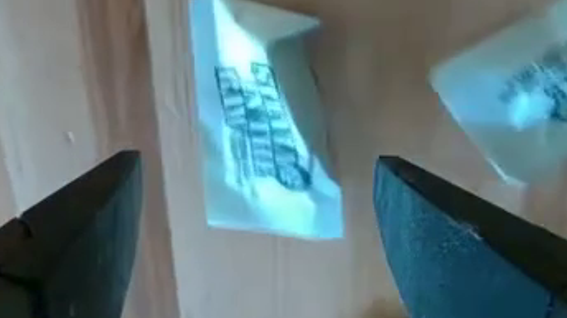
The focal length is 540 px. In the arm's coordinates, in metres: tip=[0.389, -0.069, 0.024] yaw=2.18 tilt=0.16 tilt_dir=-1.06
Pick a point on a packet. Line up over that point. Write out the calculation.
Packet: pixel (271, 190)
Spot straight below the gripper: (271, 162)
Offset right in the picture ~ 0.000 m
Offset up in the picture ~ -0.009 m
Picture right, in the arm's axes = (cos(yaw), sin(yaw)) = (cos(2.18), sin(2.18)) = (-0.572, 0.820)
Picture up, in the arm's axes = (-sin(yaw), cos(yaw)) = (-0.820, -0.572)
Move = offset right * picture right + offset up * picture up = 0.000 * (-0.572, 0.820) + (-0.009) * (-0.820, -0.572) = (0.007, 0.005) m
New position = tip + move = (0.389, -0.069) + (0.007, 0.005) = (0.396, -0.064) m
Distance to move = sqrt(0.007**2 + 0.005**2) = 0.009 m
Lined up already (within 0.02 m)? 0.009 < 0.02, so yes
